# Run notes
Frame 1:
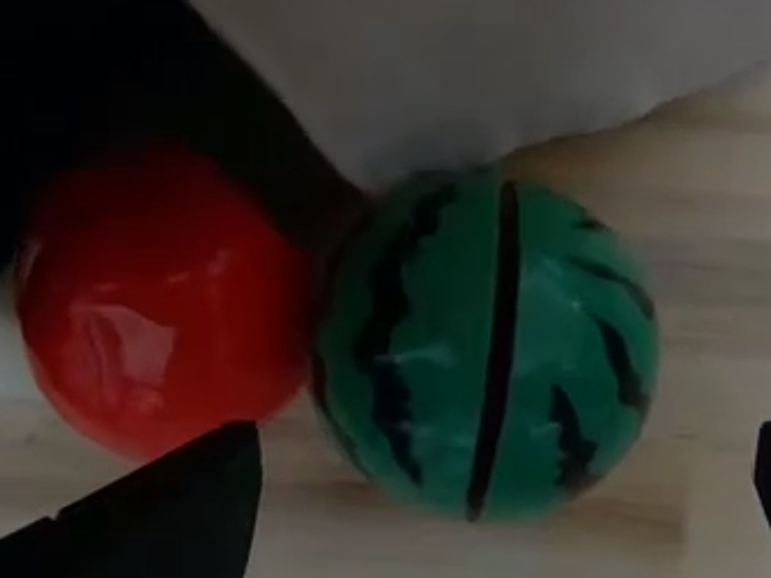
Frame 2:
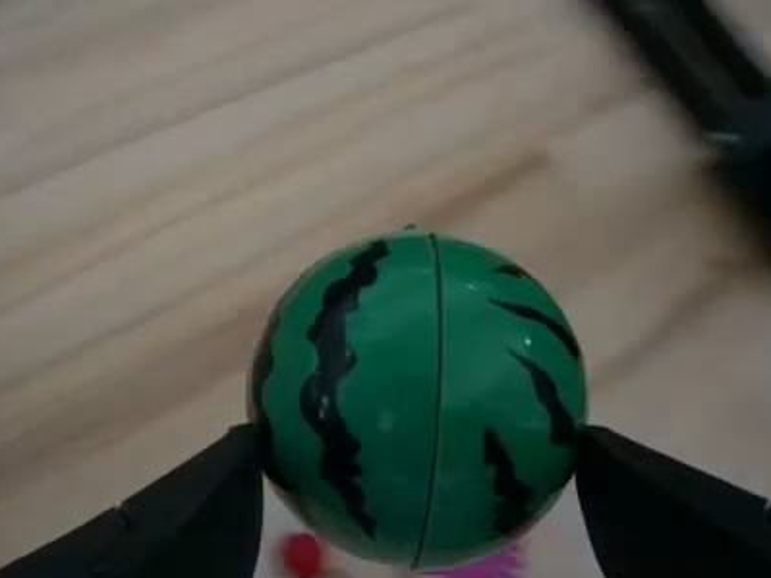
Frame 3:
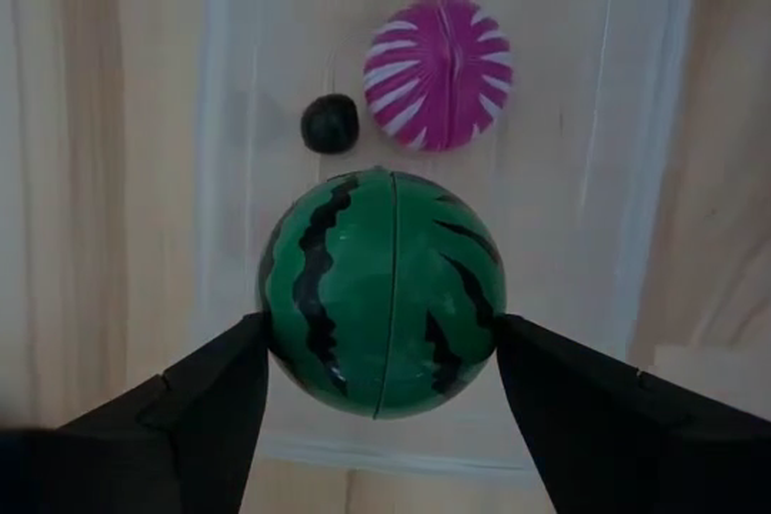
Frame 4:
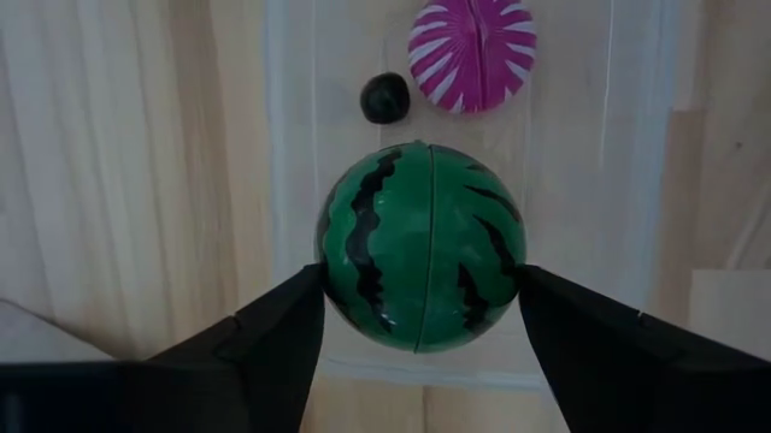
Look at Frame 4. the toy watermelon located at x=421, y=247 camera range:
9 cm
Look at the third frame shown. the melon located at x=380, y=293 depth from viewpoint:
9 cm
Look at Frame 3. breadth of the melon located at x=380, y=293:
5 cm
